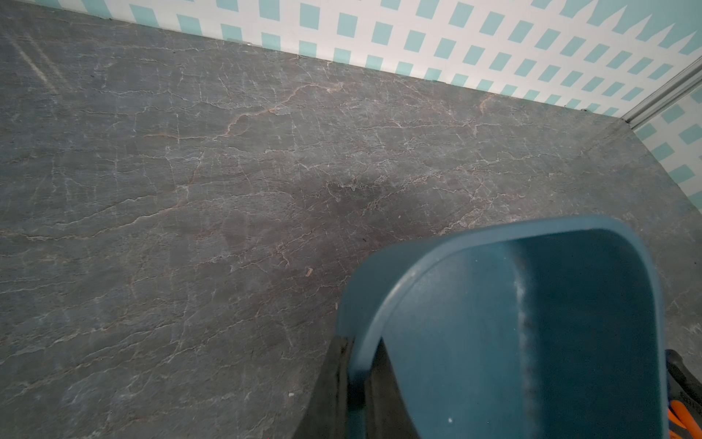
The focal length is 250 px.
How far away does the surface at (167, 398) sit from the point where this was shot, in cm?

approximately 17.1 cm

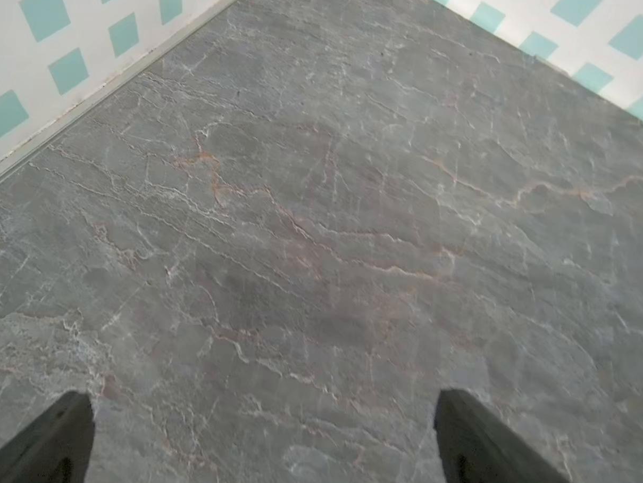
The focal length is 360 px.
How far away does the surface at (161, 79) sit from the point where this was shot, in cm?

approximately 26.0 cm

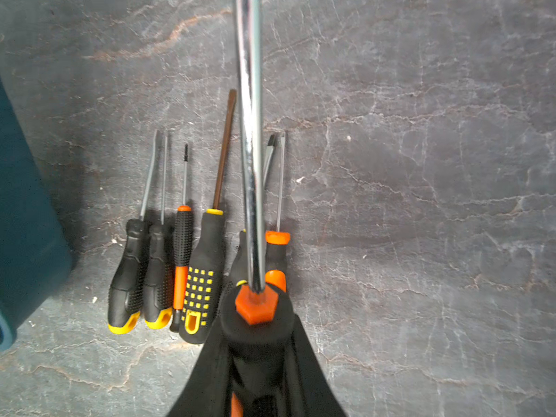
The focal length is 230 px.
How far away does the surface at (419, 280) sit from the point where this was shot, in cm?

approximately 18.3 cm

